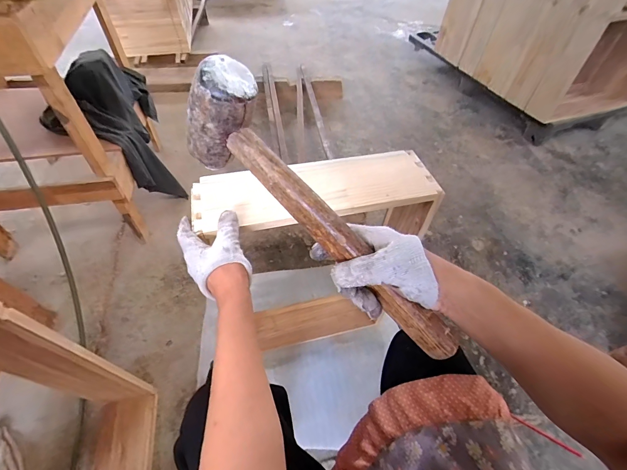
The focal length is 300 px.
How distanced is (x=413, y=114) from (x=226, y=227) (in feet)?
4.52

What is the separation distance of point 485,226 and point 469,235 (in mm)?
78

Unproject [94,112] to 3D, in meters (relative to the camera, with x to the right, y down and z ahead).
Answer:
(-0.658, -0.367, 0.912)

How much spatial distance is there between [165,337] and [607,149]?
249.6 centimetres

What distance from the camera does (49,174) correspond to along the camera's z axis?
125.1 centimetres

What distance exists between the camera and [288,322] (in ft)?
2.91

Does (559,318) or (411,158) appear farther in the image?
(559,318)

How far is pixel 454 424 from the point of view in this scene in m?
0.43

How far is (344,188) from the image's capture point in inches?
19.54

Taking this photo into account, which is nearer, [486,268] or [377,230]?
[377,230]

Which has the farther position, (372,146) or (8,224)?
(372,146)

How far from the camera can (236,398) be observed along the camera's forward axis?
30.5 centimetres

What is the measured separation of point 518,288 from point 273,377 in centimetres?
88.3

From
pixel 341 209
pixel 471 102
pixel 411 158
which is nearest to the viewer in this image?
pixel 341 209

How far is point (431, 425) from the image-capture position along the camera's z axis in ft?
1.44

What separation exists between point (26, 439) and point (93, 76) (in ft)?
3.20

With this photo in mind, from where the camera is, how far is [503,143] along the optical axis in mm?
1620

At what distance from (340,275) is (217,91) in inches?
7.59

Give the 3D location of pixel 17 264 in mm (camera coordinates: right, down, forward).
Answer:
(-999, 99, 1025)

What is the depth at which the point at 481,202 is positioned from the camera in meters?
1.26

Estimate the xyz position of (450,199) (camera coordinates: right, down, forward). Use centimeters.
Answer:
(57.5, -14.8, 127.7)

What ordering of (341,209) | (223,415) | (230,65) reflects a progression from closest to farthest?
(230,65) → (223,415) → (341,209)

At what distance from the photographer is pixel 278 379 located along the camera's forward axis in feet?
2.67
